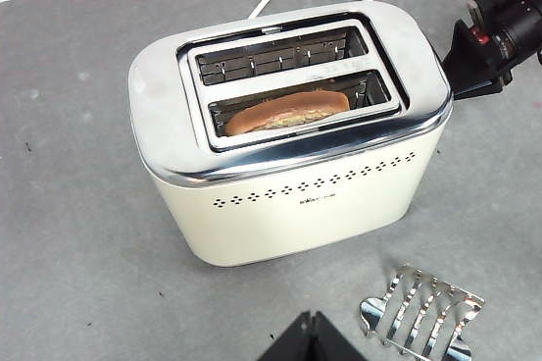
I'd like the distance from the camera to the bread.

32.9 centimeters

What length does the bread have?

9.4 centimeters

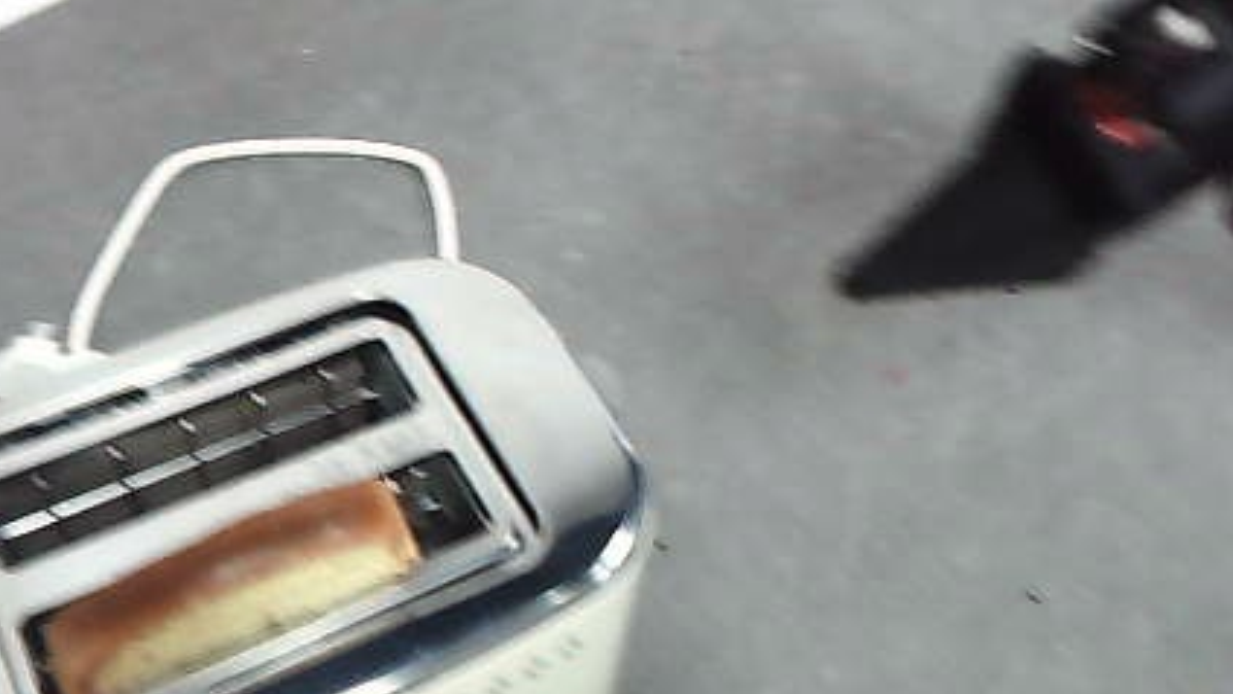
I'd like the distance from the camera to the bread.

38.1 centimeters

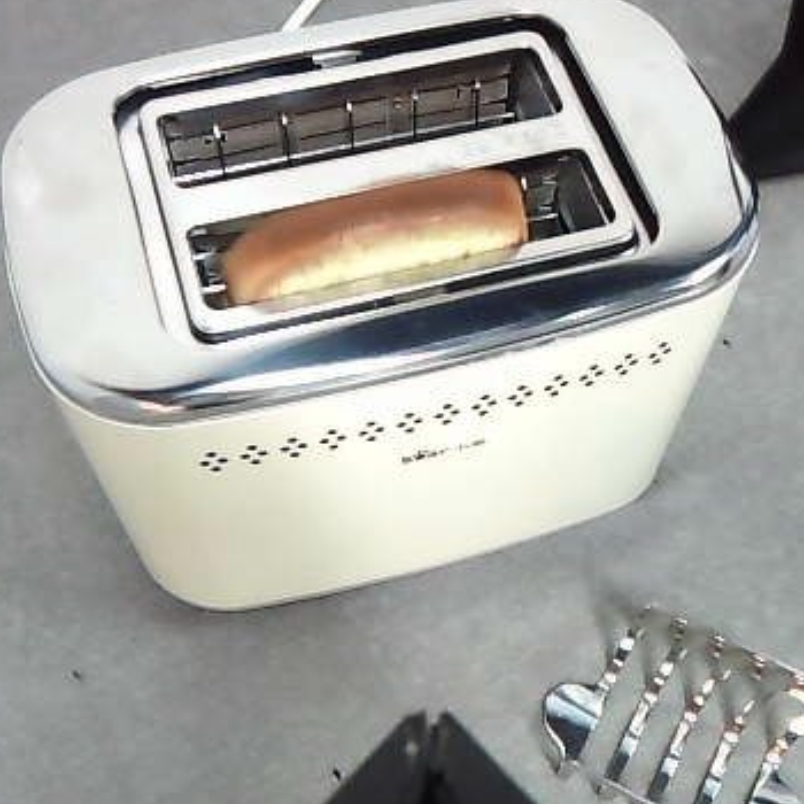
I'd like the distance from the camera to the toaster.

34.4 centimeters

